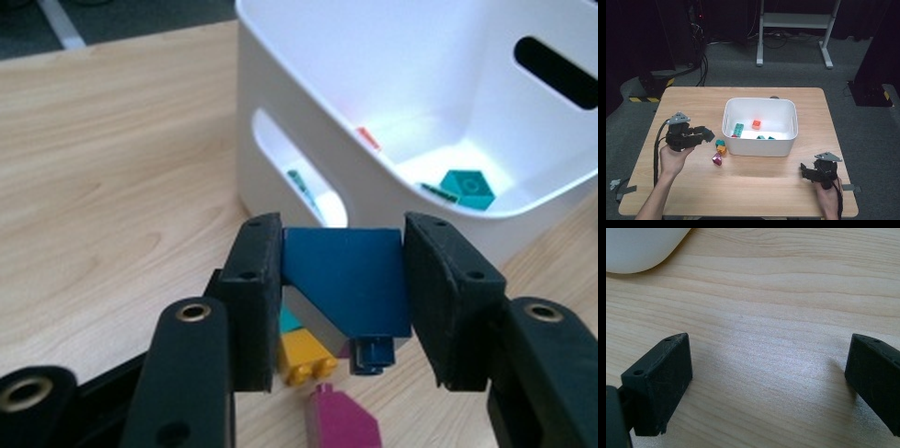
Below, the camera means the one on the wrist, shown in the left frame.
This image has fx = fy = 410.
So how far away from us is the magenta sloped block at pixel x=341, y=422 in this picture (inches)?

7.9 in

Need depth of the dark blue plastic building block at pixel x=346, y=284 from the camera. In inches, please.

4.0 in

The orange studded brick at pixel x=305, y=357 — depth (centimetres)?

21.9 cm

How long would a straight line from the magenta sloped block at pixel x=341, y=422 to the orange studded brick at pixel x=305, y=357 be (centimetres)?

3.7 cm

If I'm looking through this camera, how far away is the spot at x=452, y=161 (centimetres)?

37.8 cm

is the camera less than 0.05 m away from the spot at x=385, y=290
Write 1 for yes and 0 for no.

0

